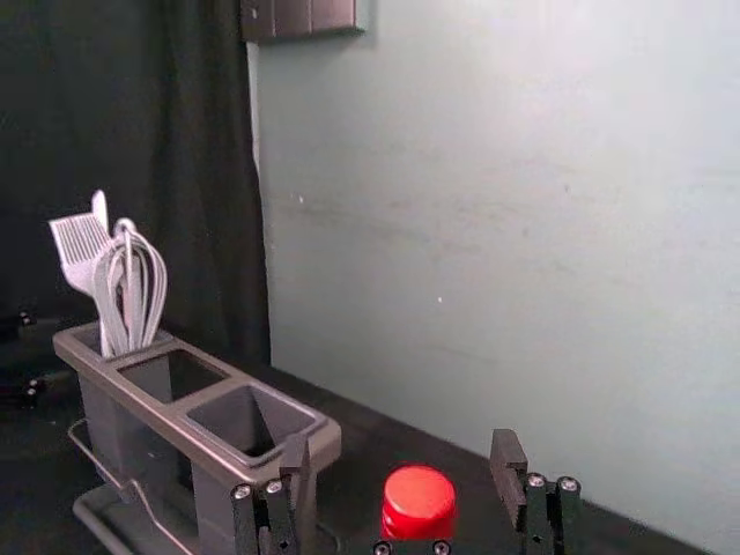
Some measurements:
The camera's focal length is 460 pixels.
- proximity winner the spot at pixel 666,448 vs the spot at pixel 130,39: the spot at pixel 666,448
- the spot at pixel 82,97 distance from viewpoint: 74.7 centimetres
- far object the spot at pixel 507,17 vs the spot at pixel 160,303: the spot at pixel 507,17
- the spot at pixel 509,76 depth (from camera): 64.2 centimetres
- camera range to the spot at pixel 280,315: 103.8 centimetres
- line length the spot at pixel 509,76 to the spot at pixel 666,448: 57.5 centimetres
